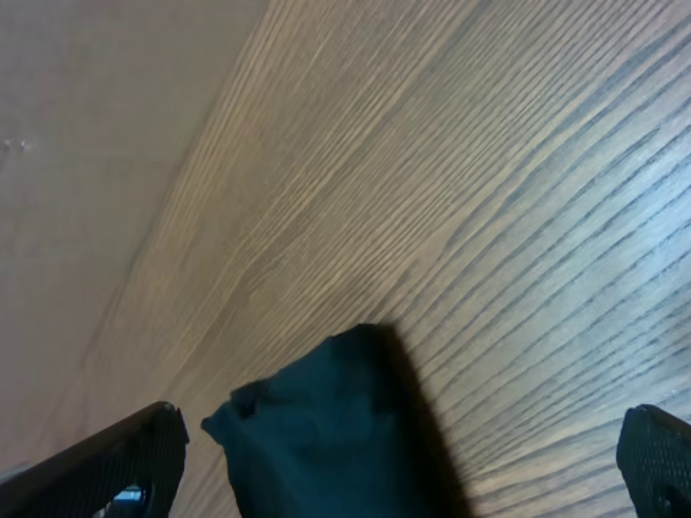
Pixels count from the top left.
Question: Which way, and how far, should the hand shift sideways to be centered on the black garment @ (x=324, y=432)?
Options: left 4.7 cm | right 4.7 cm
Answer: left 4.7 cm

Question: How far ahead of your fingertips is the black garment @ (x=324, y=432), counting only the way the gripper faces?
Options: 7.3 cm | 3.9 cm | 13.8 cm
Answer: 13.8 cm

